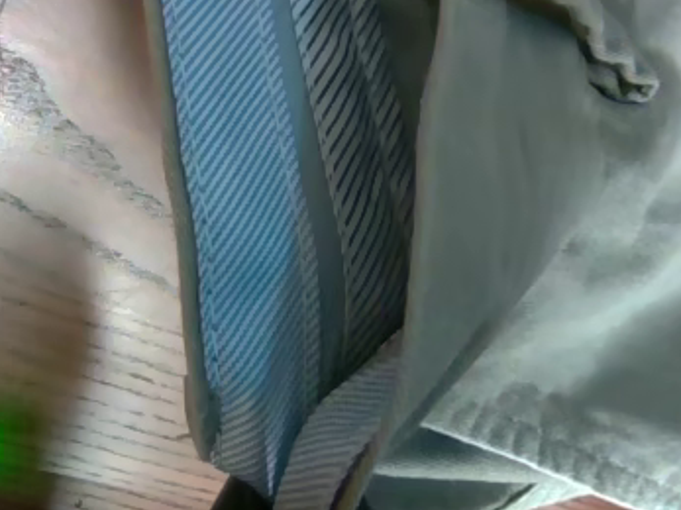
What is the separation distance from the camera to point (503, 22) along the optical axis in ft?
0.494

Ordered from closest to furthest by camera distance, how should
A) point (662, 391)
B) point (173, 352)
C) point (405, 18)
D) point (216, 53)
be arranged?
1. point (216, 53)
2. point (405, 18)
3. point (173, 352)
4. point (662, 391)

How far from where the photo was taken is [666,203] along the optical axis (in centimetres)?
19.2

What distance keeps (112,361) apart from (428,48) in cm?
11.8

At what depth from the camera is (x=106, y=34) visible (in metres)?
0.132

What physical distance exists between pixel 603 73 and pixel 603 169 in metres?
0.026

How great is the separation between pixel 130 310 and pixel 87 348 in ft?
0.057

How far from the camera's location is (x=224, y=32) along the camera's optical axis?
0.122 m

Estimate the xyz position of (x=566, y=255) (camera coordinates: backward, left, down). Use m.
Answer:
(-0.187, -0.064, 0.000)

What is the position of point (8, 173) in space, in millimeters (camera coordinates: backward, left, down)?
(-141, 77, -19)

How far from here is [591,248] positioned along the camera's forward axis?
189 mm

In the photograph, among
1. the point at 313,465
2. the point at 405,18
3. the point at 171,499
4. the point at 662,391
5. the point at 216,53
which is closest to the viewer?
the point at 313,465

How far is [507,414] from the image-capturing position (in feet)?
0.704

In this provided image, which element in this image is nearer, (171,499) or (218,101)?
(218,101)

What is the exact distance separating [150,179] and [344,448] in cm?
9.0

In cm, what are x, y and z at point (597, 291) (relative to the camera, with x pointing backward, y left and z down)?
(-19.8, -7.7, 1.1)

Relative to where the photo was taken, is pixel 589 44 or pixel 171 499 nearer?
pixel 589 44

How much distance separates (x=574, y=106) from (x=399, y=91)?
0.171 ft

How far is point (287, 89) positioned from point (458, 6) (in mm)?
42

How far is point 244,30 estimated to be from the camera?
124 mm

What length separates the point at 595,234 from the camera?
0.188m

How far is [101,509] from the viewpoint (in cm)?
20.6

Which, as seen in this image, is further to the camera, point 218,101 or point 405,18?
point 405,18
